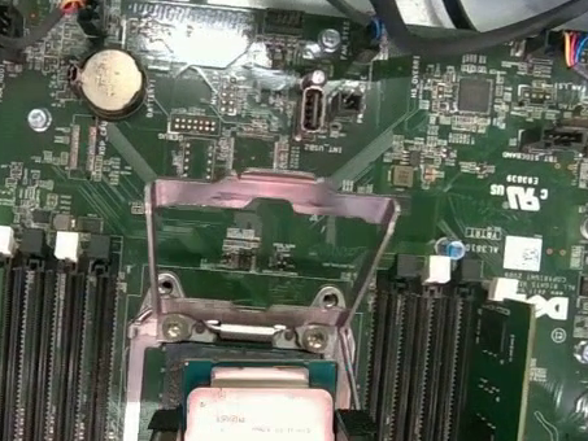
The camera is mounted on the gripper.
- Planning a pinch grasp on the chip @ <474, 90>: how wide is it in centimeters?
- Approximately 1.1 cm.
